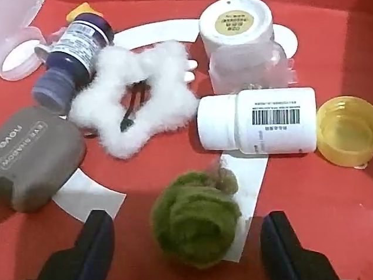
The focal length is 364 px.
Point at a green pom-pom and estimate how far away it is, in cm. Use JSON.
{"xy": [193, 219], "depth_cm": 11.3}
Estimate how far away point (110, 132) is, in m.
0.163
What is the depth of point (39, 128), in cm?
16.0
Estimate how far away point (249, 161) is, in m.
0.153
